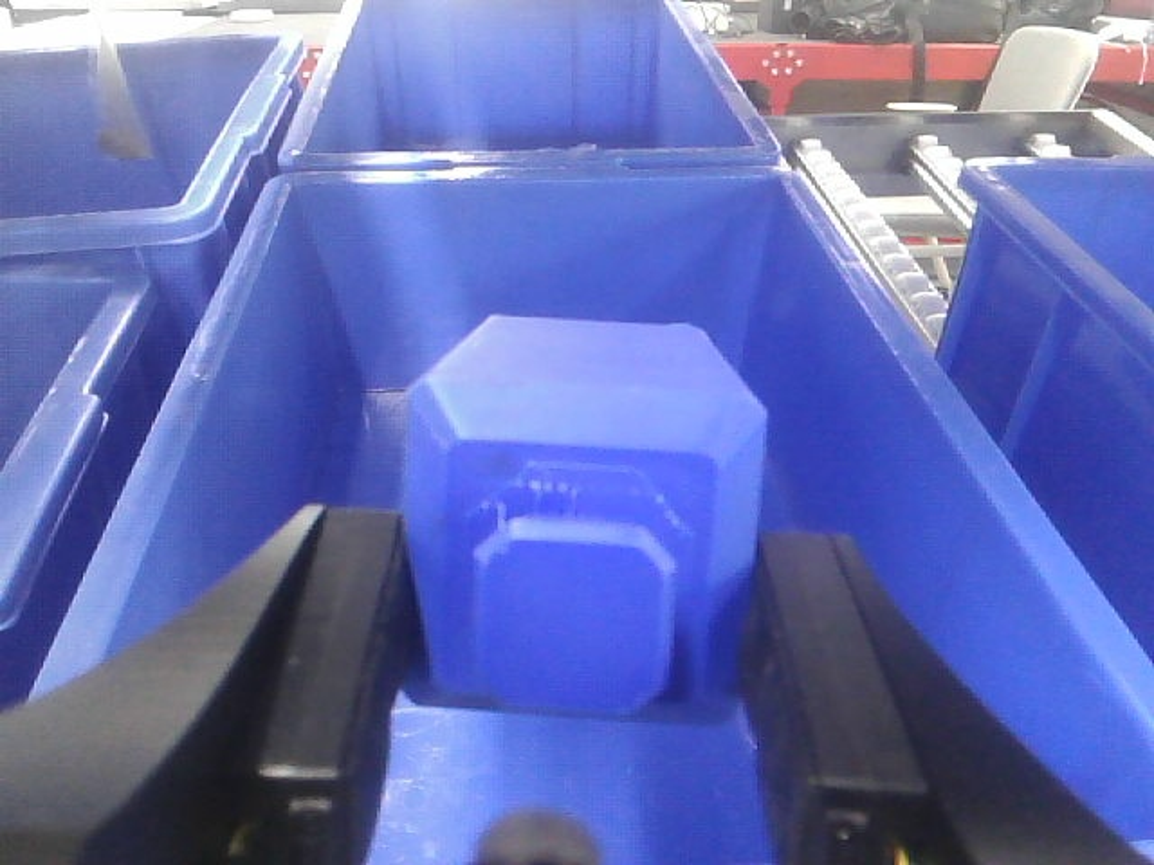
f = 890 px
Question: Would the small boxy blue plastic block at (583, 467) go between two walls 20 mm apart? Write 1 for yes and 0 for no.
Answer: 0

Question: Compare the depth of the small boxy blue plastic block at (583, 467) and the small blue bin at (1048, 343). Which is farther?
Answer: small blue bin

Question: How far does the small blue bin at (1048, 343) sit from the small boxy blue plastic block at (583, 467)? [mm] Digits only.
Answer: 525

